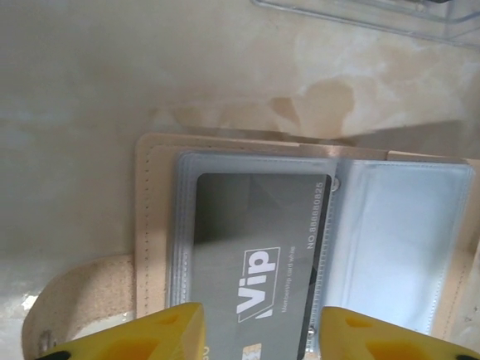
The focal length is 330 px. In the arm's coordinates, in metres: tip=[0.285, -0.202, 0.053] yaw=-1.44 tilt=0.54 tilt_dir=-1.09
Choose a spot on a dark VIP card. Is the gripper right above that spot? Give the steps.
Dark VIP card: at (260, 221)
Where the gripper would land: (220, 274)
Gap right in the image ≈ 0.015 m
Gap up in the image ≈ 0.018 m
Image right, in the arm's axes = (cos(yaw), sin(yaw)) = (cos(-1.44), sin(-1.44)) = (0.130, -0.991)
Image up, in the arm's axes = (-sin(yaw), cos(yaw)) = (0.991, 0.130)
Move = gap right × image right + gap up × image up = 0.015 × (0.130, -0.991) + 0.018 × (0.991, 0.130) = (0.020, -0.013) m
Goal = tip + move = (0.285, -0.202) + (0.020, -0.013) = (0.305, -0.215) m
Distance to move = √(0.020² + (-0.013)²) = 0.024 m
Lined up (within 0.02 m)? 0.024 ≥ 0.02, so no
